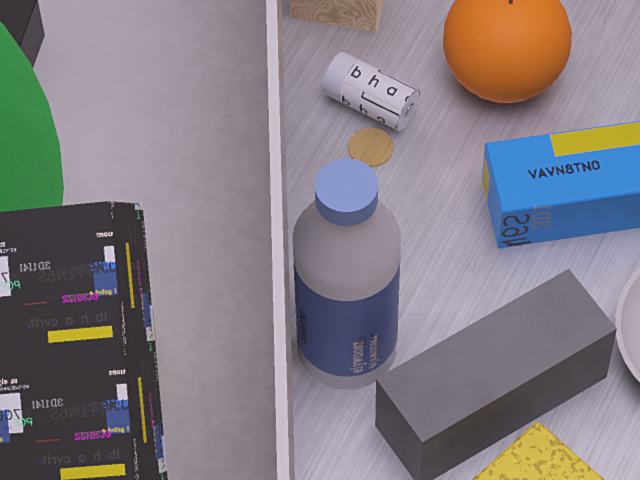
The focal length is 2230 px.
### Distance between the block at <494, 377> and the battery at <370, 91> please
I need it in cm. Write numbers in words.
Twenty-one centimetres

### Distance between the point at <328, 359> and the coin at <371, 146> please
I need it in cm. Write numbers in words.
Fifteen centimetres

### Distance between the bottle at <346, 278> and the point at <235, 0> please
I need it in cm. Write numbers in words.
Twenty-eight centimetres

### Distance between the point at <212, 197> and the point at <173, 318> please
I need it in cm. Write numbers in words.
Eight centimetres

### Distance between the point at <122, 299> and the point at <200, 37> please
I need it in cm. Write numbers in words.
Forty-five centimetres

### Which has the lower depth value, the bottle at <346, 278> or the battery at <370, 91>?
The bottle

